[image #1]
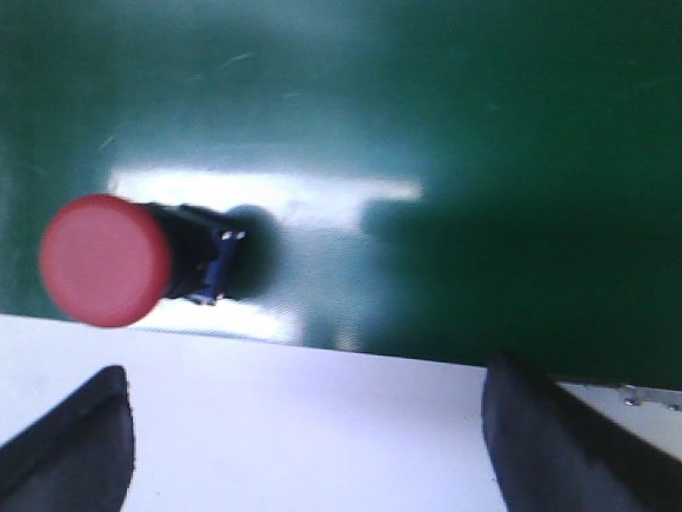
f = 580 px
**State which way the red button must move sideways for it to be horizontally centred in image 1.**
right

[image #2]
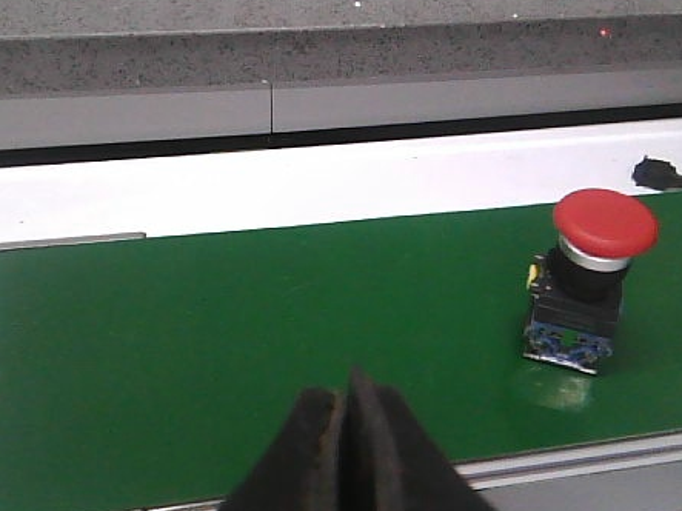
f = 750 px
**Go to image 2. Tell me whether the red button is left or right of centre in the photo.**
right

